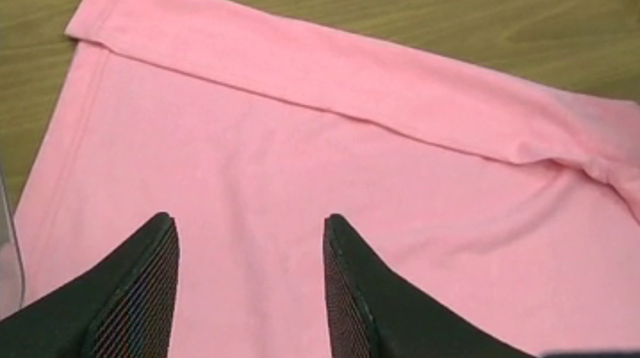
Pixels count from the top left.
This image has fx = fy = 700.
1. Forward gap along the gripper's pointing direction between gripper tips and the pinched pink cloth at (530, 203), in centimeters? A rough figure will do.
19cm ahead.
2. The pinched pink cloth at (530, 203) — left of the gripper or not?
No
